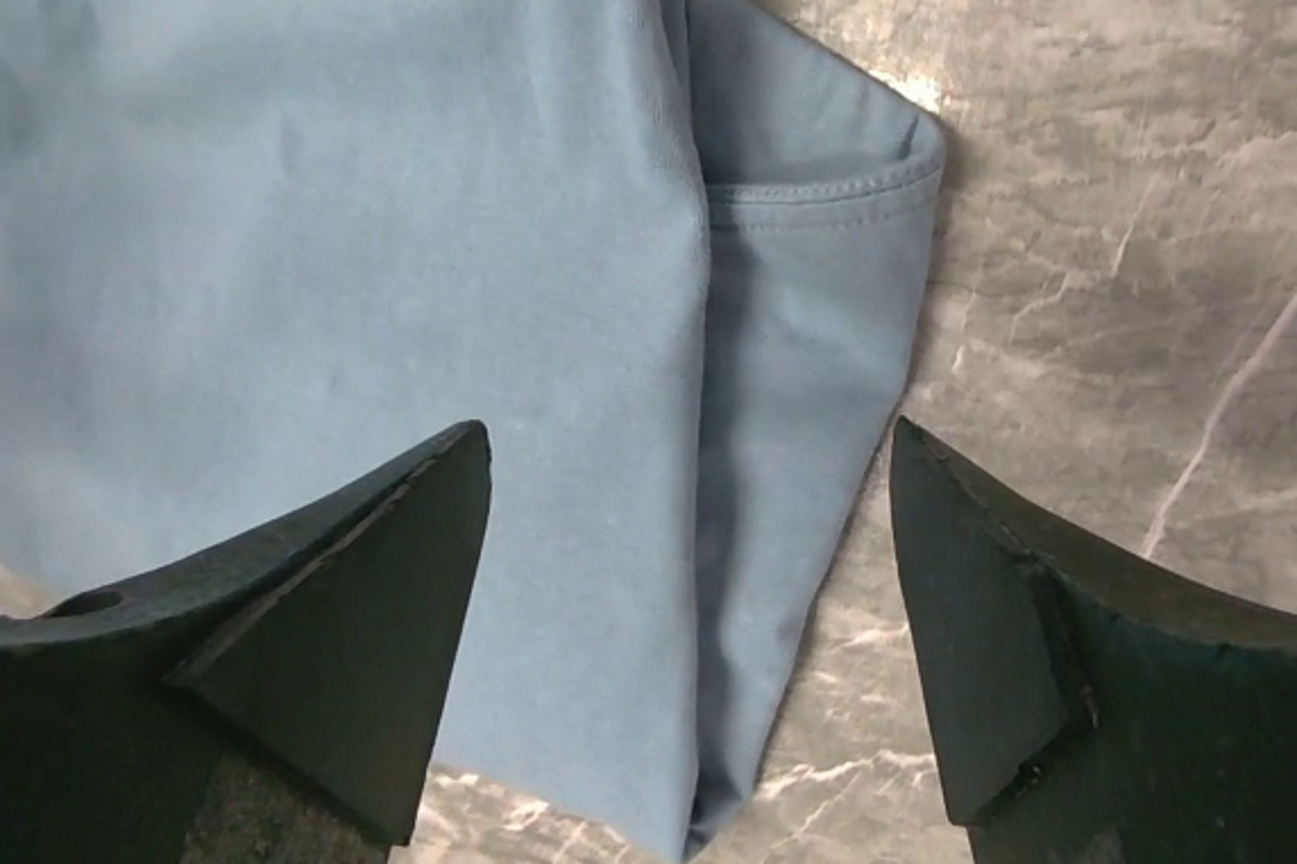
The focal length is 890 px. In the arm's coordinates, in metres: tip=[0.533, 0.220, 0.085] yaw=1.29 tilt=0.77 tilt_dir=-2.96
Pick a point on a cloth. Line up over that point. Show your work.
Cloth: pixel (352, 173)
Spot straight below the gripper: (805, 364)
Error right in the image ≈ -0.109 m
Error up in the image ≈ 0.043 m
Image right, in the arm's axes = (cos(yaw), sin(yaw)) = (cos(1.29), sin(1.29)) = (0.277, 0.961)
Image up, in the arm's axes = (-sin(yaw), cos(yaw)) = (-0.961, 0.277)
Move = error right × image right + error up × image up = -0.109 × (0.277, 0.961) + 0.043 × (-0.961, 0.277) = (-0.072, -0.093) m
Target = tip + move = (0.533, 0.220) + (-0.072, -0.093) = (0.461, 0.127) m
Length of the move = √((-0.072)² + (-0.093)²) = 0.118 m
Lined up before moving (within 0.02 m)? 0.118 ≥ 0.02, so no
